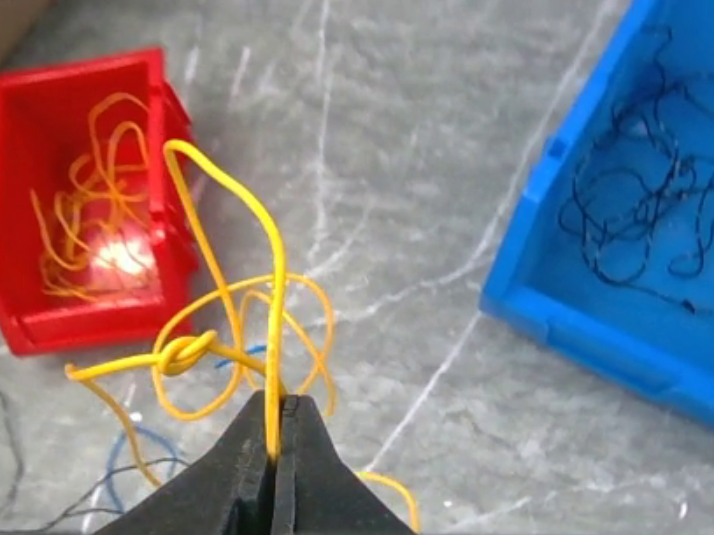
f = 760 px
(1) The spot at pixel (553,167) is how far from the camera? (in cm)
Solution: ~39.0cm
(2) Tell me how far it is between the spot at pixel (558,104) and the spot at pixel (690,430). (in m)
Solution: ~0.231m
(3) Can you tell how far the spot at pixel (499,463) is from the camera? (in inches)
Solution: ~17.5in
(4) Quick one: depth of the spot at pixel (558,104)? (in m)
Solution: ~0.535m
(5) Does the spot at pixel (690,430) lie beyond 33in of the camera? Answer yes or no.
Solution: No
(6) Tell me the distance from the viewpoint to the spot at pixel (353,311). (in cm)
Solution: ~49.1cm
